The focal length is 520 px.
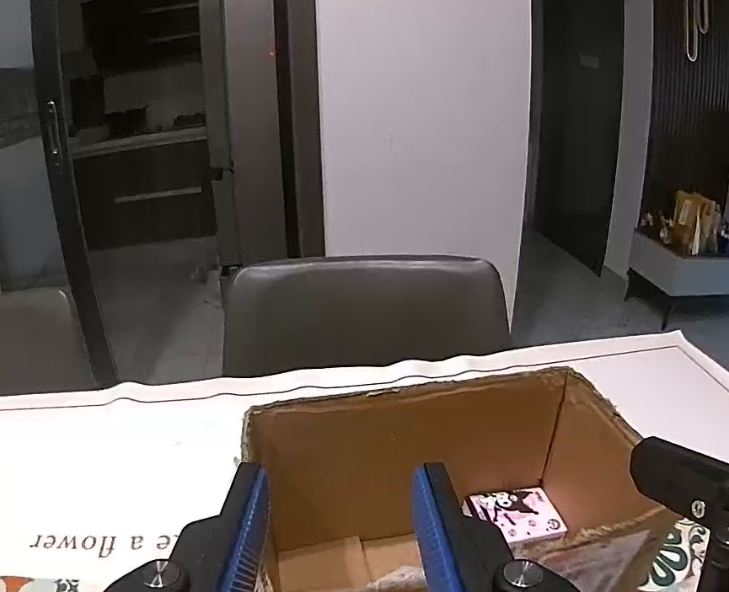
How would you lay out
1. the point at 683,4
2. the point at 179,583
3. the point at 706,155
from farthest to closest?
the point at 706,155, the point at 683,4, the point at 179,583

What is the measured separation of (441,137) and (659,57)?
1.609m

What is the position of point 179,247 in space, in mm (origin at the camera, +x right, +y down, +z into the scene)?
(-1183, -330, 3190)

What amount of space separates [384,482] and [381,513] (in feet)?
0.106

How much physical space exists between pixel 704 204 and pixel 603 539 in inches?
96.26

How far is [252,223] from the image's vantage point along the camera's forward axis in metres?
1.554

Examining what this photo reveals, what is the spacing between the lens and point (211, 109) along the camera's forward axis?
1458mm

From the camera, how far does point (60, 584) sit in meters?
0.322

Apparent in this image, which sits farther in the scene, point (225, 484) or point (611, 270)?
point (611, 270)

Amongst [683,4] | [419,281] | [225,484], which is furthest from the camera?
[683,4]

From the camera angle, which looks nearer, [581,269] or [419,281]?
[419,281]

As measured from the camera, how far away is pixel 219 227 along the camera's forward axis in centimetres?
163.6

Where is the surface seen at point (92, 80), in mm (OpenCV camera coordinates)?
(-1826, -1526, 2984)

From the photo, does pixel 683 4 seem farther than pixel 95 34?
No

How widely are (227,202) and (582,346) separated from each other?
1.227 m

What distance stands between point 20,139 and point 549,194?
10.260 feet

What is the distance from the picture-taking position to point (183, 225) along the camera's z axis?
3.173 meters

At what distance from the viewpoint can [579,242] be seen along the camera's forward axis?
3062 mm

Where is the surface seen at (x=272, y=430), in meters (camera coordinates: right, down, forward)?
(-0.058, 0.085, 0.317)

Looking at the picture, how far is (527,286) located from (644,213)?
75.7cm

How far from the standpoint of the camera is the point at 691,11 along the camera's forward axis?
1.889m

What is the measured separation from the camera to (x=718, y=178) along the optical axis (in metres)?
2.346

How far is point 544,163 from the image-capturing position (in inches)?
133.49
